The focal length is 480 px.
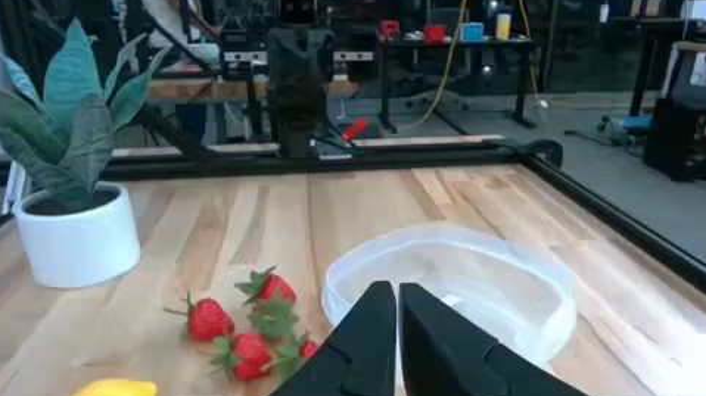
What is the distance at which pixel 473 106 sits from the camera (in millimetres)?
4596

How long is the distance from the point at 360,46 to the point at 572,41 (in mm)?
4443

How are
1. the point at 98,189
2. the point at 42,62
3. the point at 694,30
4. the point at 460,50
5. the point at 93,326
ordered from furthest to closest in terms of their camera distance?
the point at 460,50 > the point at 694,30 > the point at 42,62 > the point at 98,189 > the point at 93,326

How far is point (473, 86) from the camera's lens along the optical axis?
14.843ft

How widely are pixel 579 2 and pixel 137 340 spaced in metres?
4.642

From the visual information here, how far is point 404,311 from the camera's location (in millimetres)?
90

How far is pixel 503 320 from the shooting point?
15.34 inches

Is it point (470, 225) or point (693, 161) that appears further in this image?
point (693, 161)

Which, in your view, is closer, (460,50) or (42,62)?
(42,62)

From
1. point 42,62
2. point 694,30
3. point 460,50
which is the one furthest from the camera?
point 460,50

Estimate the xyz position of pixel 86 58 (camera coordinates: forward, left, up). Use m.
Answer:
(0.488, 0.266, 0.139)

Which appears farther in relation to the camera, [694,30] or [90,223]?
[694,30]

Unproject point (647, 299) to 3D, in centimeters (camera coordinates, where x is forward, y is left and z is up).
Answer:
(41.5, -26.3, -9.1)

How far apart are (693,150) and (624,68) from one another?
1.879 metres

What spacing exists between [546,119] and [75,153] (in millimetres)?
4461

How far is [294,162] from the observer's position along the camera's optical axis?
29.41 inches

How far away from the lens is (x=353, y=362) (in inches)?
2.63

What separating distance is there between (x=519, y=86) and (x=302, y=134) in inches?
157.46

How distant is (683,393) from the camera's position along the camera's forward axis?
0.312 metres

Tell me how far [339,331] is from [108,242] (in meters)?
0.442

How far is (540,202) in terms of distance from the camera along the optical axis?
2.063 ft

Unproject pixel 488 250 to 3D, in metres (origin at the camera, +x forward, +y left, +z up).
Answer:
(0.418, -0.119, -0.047)

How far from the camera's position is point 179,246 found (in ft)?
1.723
